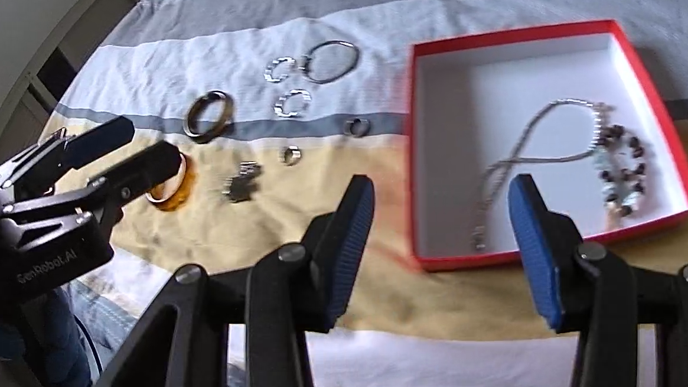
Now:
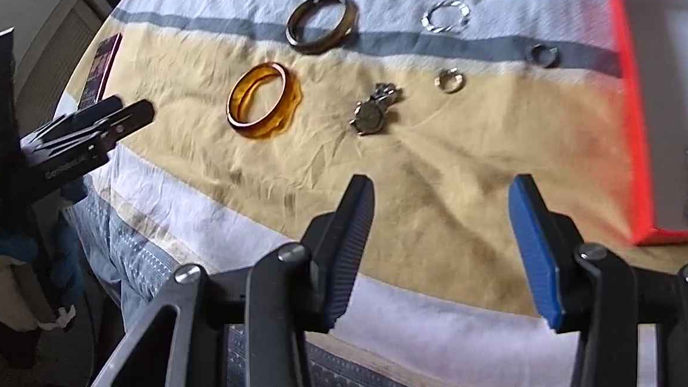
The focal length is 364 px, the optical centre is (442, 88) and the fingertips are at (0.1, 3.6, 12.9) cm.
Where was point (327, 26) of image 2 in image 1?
[213, 119]
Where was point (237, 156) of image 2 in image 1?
[155, 225]
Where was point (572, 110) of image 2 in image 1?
[374, 169]
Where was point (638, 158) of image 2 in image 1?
[413, 202]
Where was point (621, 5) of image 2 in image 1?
[412, 76]
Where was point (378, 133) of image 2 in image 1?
[244, 200]
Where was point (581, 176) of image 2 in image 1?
[378, 221]
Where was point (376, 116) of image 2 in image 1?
[242, 187]
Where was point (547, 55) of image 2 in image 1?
[360, 126]
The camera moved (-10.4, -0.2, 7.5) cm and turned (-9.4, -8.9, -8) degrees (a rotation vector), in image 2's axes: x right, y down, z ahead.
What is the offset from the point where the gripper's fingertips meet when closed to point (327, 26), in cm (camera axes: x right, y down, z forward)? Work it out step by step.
Same point in image 1: (213, 119)
Lens distortion: too large to triangulate
Estimated depth: about 34.4 cm
Right of the camera: about -11.4 cm
Down from the camera: about -6.2 cm
From the fingertips = (right, down, depth) - fingertips = (-11.4, -6.2, 34.4) - (0.1, 3.6, 12.9) = (-11.5, -9.8, 21.5) cm
Is that point where the fingertips would close? no
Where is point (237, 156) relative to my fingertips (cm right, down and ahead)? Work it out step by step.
Same point in image 1: (155, 225)
Lens distortion: too large to triangulate
Estimated depth: about 27.2 cm
Right of the camera: about -17.6 cm
Down from the camera: about 5.8 cm
From the fingertips = (right, down, depth) - fingertips = (-17.6, 5.8, 27.2) - (0.1, 3.6, 12.9) = (-17.7, 2.2, 14.3) cm
Is that point where the fingertips would close? no
